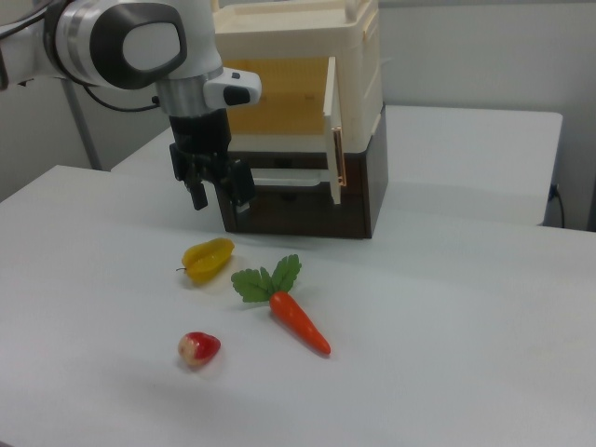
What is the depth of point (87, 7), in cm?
61.1
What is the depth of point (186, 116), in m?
0.719
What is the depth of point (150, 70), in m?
0.616
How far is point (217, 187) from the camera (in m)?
0.766
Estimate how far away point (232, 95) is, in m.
0.704
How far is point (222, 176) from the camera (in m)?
0.765
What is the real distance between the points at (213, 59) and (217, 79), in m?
0.025
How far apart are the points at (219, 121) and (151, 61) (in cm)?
13.7
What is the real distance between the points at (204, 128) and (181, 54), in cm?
10.6
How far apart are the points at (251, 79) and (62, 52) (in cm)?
22.2
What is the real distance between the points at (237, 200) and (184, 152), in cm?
9.4
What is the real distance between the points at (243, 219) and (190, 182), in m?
0.099
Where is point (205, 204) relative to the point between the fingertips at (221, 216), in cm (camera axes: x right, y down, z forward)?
-2.8, -1.9, 2.9
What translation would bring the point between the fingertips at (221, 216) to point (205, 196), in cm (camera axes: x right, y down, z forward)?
-2.7, -3.0, 2.5
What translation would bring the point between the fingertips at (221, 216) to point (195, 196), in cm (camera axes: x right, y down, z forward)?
-4.0, -2.9, 1.0
